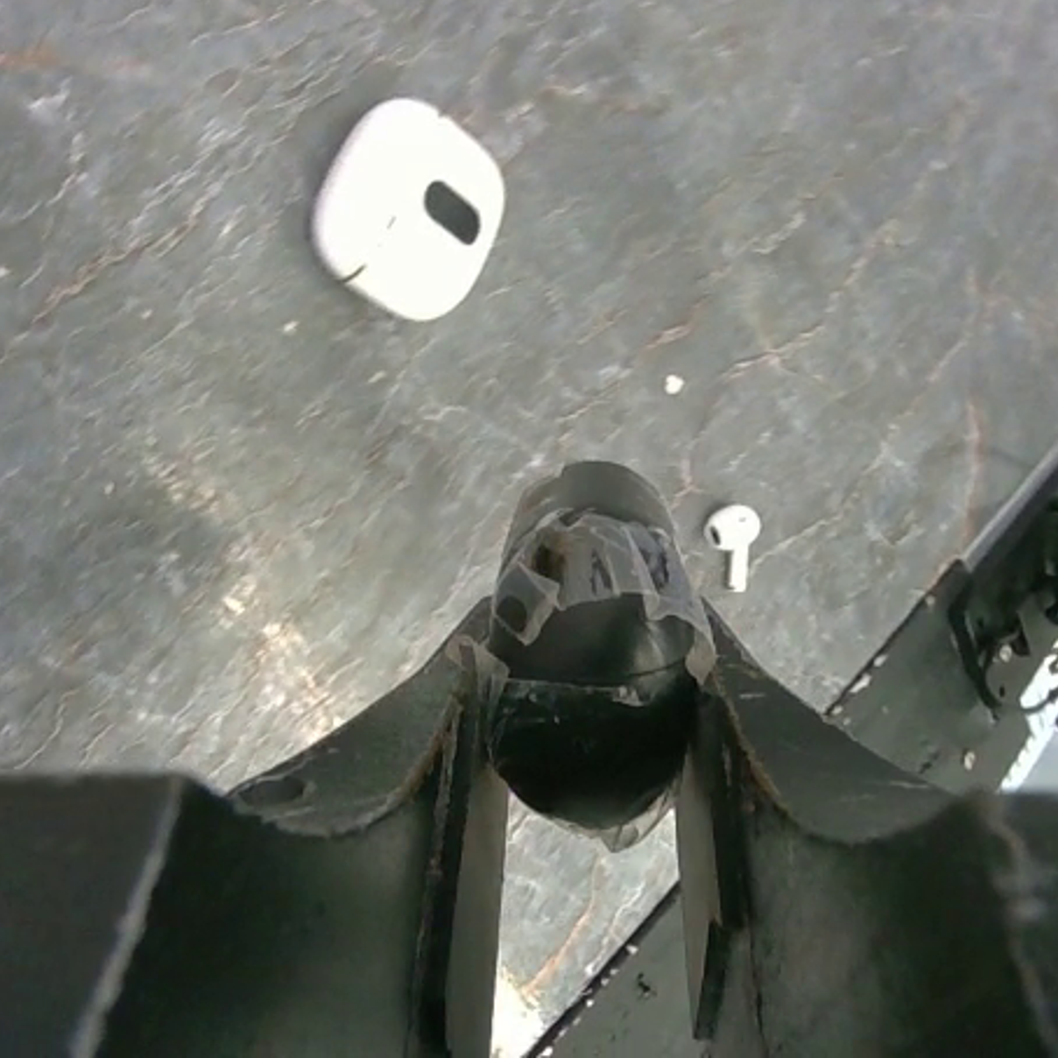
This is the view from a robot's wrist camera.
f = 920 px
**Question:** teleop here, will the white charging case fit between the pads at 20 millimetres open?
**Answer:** No

